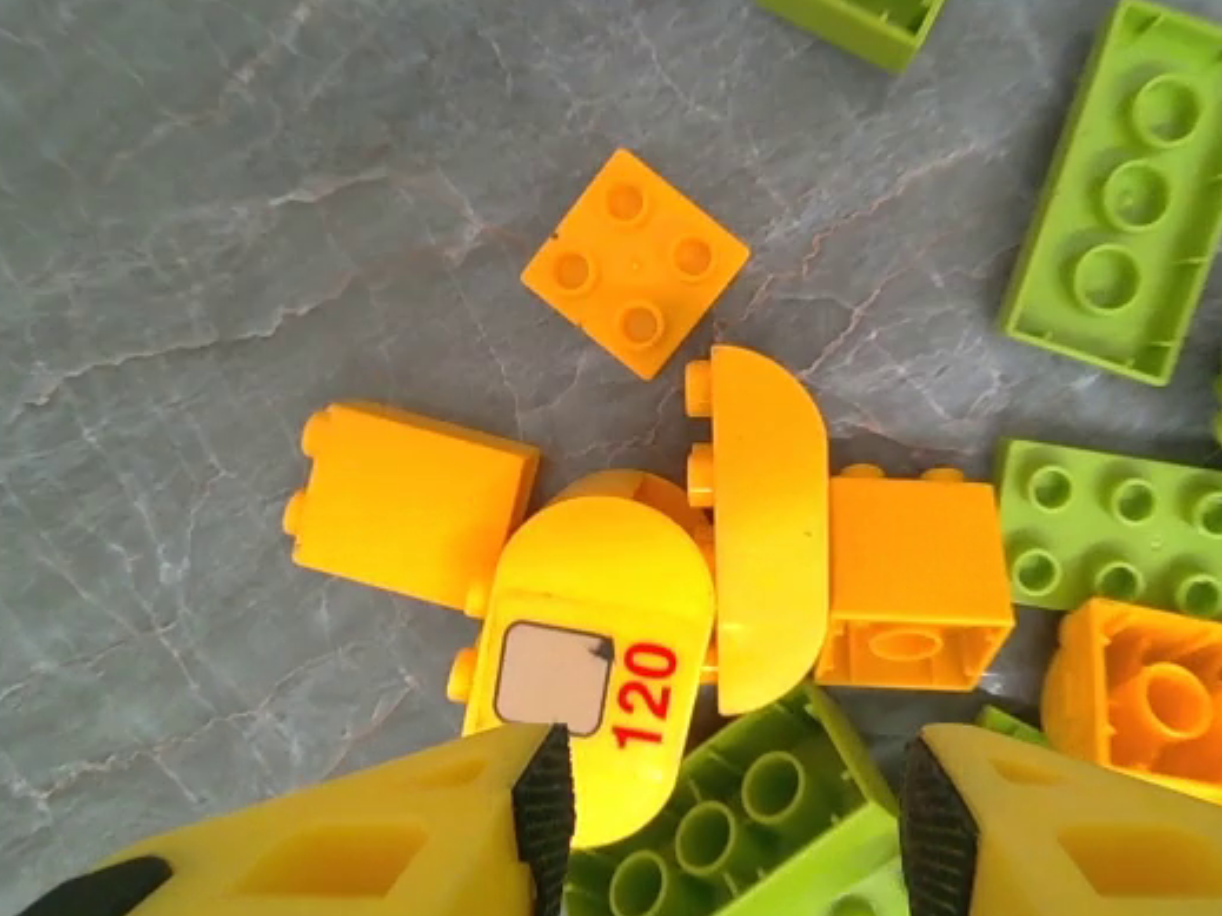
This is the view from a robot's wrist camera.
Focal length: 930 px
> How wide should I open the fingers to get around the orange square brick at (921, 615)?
3.0 centimetres
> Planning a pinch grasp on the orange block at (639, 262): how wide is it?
3.1 centimetres
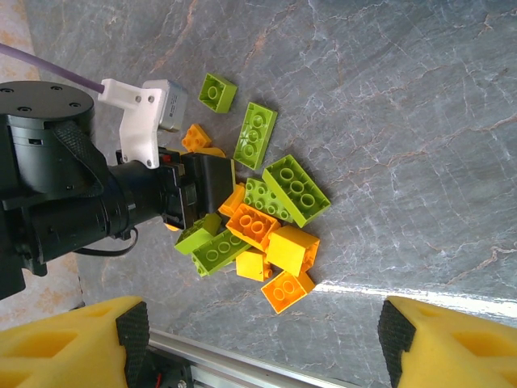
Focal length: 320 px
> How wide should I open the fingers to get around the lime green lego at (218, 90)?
3.7 centimetres
